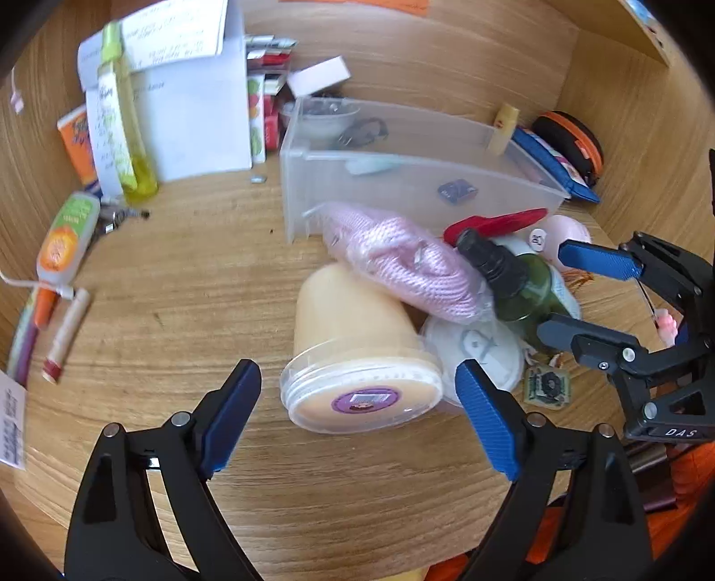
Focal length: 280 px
I'd like the distance from the camera to the yellow lidded tub near (358, 353). Answer in a sentence.
The range from the camera to the yellow lidded tub near (358, 353) is 9.1 cm.
The spot at pixel (511, 146) vs the wooden bench near (179, 291): how much deeper into the scene is the first? Answer in a sentence.
Relative to the camera, the spot at pixel (511, 146) is deeper than the wooden bench near (179, 291) by 9.4 cm.
Kindly provide the distance between the wooden bench near (179, 291) and the spot at pixel (235, 147). Answer in a sentence.
A string stretched from the wooden bench near (179, 291) to the spot at pixel (235, 147) would measure 17.8 cm.
Which is farther away in this picture, the spot at pixel (314, 348) or the spot at pixel (235, 147)? Answer in a sentence.
Seen from the camera, of the spot at pixel (314, 348) and the spot at pixel (235, 147) the further one is the spot at pixel (235, 147).
Say the depth of the spot at pixel (237, 477). Answer in a sentence.
Measured from the camera, the spot at pixel (237, 477) is 10.5 cm away.
Work out how far the spot at pixel (415, 363) is from the camera's viewpoint. Answer in a sentence.
The distance between the lens and the spot at pixel (415, 363) is 9.3 cm.
